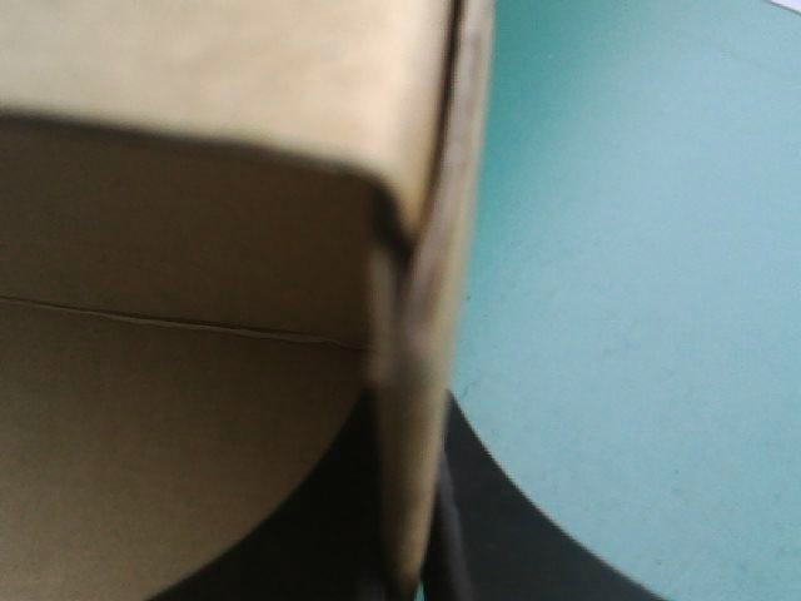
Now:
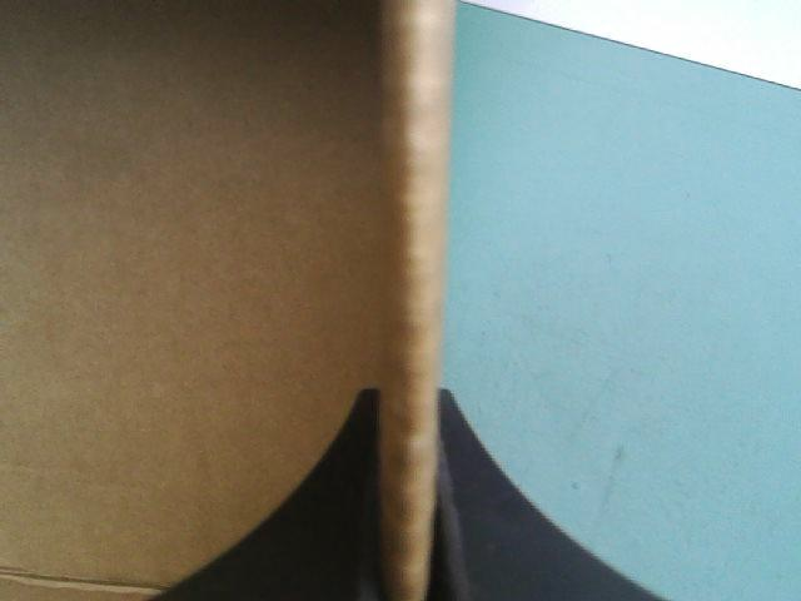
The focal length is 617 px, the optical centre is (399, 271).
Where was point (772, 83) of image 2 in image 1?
out of view
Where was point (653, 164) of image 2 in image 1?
out of view
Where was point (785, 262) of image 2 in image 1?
out of view
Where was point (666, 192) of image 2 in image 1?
out of view
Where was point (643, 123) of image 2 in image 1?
out of view
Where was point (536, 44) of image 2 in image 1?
[753, 26]
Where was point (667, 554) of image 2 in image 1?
out of view
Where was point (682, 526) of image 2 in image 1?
out of view
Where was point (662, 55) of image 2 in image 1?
out of view
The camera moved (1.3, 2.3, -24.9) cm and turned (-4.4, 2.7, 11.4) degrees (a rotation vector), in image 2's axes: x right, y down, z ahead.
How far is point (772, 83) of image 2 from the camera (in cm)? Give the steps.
Match in image 1: out of view, so can't triangulate
Estimated depth ~ 54.4 cm
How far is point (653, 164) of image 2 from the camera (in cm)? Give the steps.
Match in image 1: out of view, so can't triangulate
Estimated depth ~ 51.4 cm
